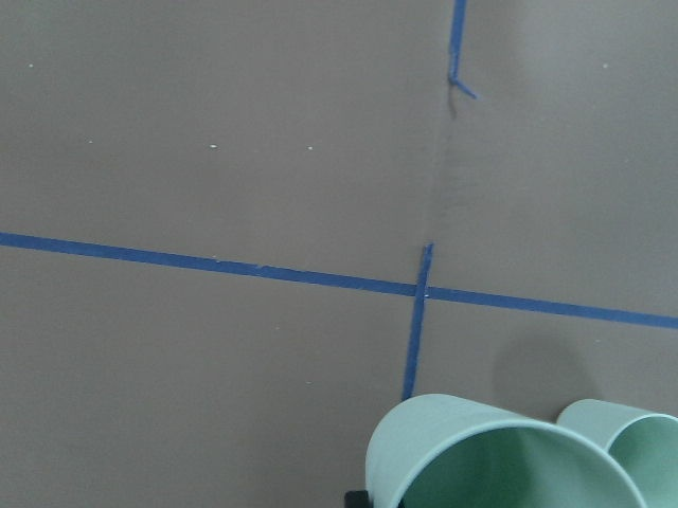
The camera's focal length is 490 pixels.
the spot at pixel (643, 308) range from camera = 0.425 meters
range to the spot at pixel (15, 446) = 0.382 meters
the spot at pixel (77, 60) depth estimate = 0.386 meters
